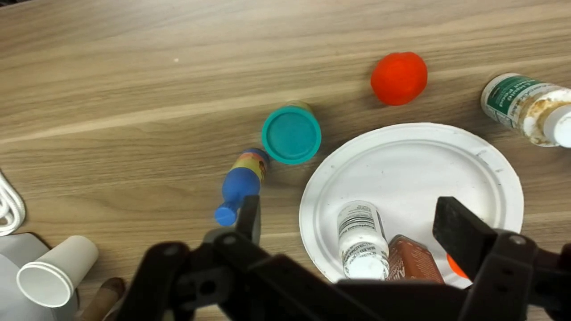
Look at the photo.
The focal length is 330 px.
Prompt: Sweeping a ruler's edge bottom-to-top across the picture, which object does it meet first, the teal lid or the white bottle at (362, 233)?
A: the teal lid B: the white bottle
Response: B

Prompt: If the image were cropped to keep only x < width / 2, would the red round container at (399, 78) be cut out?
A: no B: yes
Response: B

